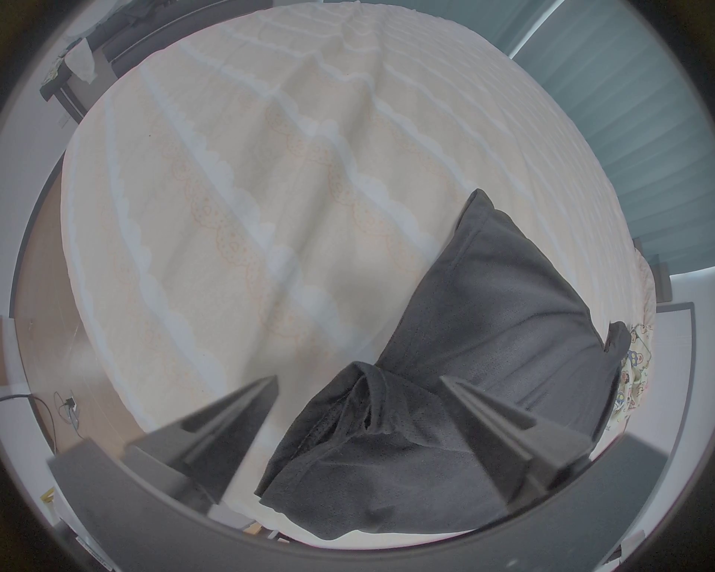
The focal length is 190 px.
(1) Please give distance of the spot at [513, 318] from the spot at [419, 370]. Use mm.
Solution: approximately 87 millimetres
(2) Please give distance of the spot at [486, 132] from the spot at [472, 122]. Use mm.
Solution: approximately 20 millimetres
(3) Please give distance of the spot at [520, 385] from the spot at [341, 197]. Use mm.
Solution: approximately 197 millimetres
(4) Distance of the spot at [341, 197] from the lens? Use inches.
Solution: approximately 4.4 inches
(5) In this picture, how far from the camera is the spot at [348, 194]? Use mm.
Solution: approximately 112 millimetres
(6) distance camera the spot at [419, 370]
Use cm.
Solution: approximately 10.4 centimetres
